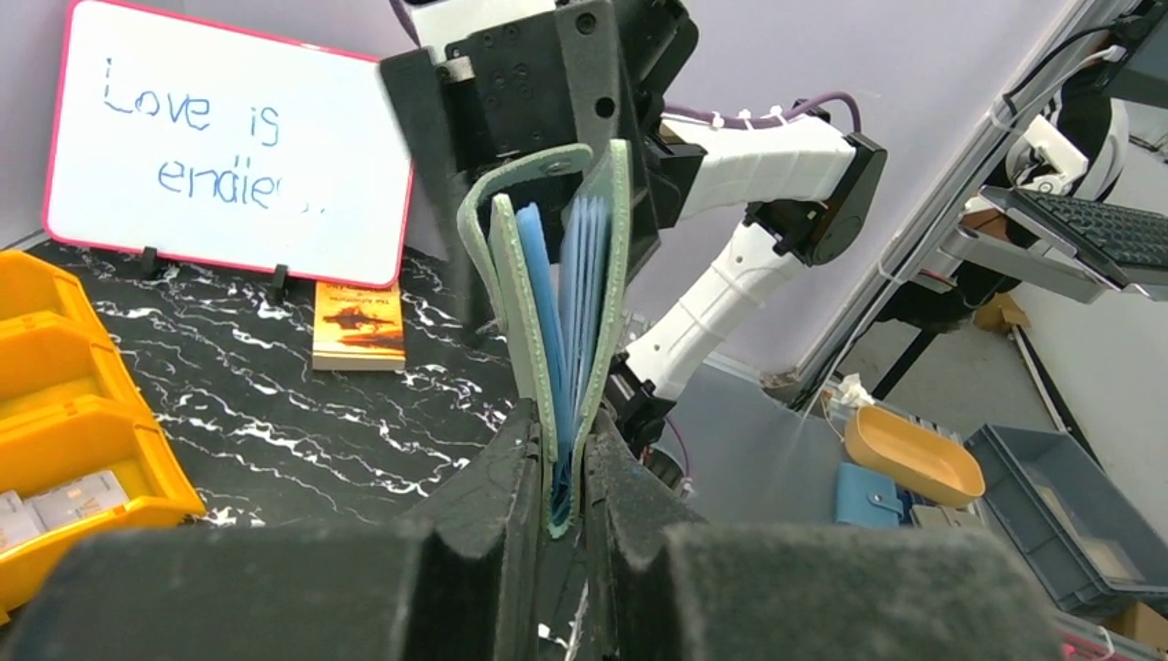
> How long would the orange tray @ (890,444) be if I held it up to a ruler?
7.9 in or so.
